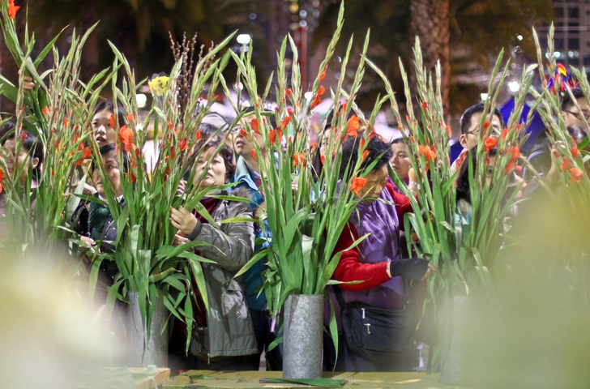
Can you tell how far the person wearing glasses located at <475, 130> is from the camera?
I'd say 4583 millimeters.

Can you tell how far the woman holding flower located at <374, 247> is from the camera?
I'd say 4299 millimeters.

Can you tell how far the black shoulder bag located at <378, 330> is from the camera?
I'd say 4296 millimeters.

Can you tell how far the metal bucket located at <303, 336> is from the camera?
I'd say 3819 millimeters.

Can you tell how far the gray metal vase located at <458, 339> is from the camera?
I'd say 3379 millimeters.

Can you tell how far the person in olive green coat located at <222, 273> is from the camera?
I'd say 4259 millimeters.

